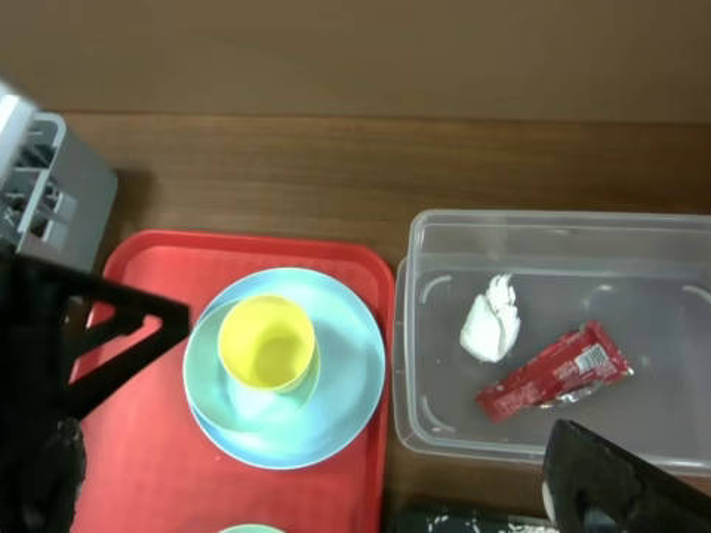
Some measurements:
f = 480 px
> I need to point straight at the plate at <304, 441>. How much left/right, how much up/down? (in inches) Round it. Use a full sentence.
Lining the jaws up with the plate at <304, 441> requires a translation of 0 inches to the left and 10 inches down.
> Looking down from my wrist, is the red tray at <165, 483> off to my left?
yes
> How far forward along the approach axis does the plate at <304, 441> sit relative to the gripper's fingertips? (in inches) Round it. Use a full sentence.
Ignoring sideways offset, the plate at <304, 441> is ahead of the fingertips along the approach axis by 10 inches.
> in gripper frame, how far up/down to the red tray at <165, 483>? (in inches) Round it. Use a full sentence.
The up/down offset of the red tray at <165, 483> from the tool axis, in the gripper frame, is 11 inches down.
